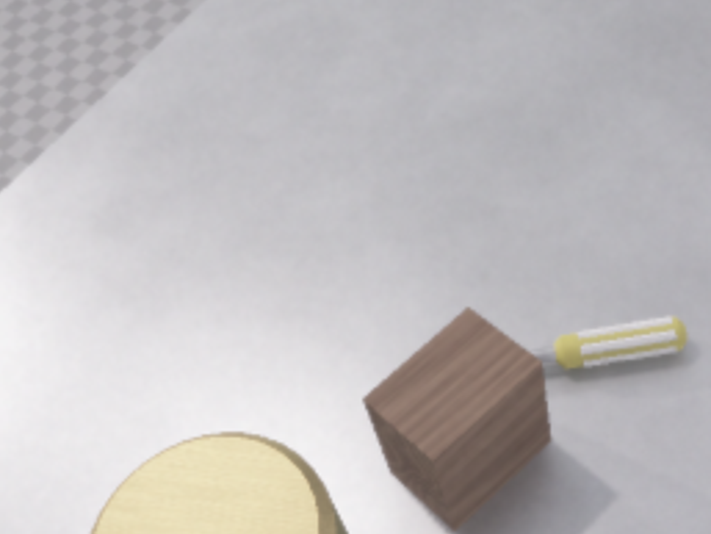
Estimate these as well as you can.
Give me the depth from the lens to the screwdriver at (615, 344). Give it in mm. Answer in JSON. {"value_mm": 429}
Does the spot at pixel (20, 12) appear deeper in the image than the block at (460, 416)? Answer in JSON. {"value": true}
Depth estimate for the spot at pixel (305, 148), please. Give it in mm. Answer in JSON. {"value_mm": 554}
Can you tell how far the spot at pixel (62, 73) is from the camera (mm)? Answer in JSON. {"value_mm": 1924}
